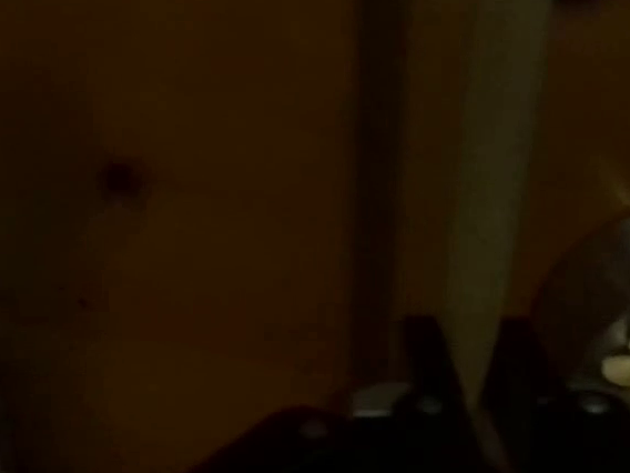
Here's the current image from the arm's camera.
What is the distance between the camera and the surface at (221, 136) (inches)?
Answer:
8.1in
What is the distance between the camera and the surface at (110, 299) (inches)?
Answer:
9.0in
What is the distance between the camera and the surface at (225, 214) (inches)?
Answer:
8.6in
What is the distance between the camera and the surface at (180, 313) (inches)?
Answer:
9.2in
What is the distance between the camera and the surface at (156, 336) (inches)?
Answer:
9.4in
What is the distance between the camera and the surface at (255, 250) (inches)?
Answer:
8.9in
